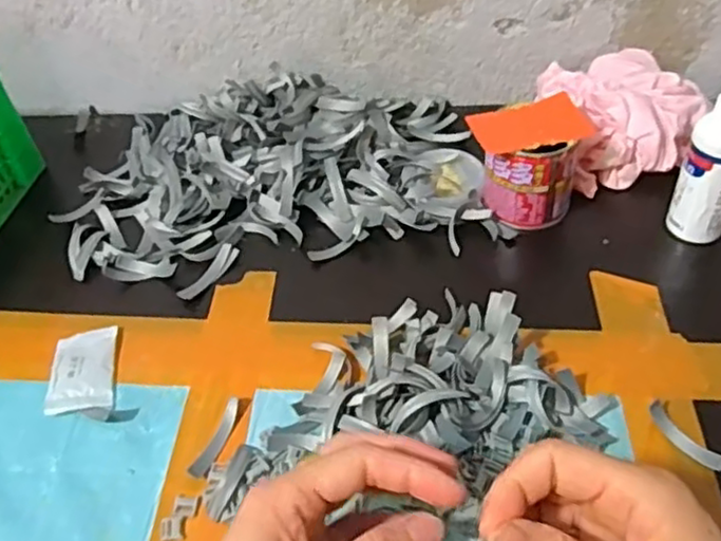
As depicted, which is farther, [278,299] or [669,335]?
[278,299]

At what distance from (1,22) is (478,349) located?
52.0 cm

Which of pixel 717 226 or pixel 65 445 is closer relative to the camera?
pixel 65 445

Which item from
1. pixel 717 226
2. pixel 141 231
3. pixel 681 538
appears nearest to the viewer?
pixel 681 538

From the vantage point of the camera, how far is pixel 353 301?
0.505 metres

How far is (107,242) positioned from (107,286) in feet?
0.136

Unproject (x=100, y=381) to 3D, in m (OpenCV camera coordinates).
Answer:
(-0.164, 0.070, 0.453)

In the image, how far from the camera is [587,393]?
42.8 cm

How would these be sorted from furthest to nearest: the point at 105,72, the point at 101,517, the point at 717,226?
the point at 105,72, the point at 717,226, the point at 101,517

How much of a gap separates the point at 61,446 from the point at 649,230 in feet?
1.433

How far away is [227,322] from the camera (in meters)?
0.490

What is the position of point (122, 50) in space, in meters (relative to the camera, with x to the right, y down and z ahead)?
(-0.215, -0.200, 0.639)

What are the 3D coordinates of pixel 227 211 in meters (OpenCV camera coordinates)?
(-0.104, -0.046, 0.554)

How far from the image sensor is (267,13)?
1.980 feet

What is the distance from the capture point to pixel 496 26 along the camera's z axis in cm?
59.4

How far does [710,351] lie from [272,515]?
11.81 inches

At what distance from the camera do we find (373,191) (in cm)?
54.8

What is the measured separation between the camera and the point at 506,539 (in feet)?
0.896

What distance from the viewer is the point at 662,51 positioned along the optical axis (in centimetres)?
59.8

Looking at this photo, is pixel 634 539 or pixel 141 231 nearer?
pixel 634 539

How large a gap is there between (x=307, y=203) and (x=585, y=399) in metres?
0.253

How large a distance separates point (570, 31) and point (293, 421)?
1.310ft

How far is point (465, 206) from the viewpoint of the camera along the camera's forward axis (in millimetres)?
532
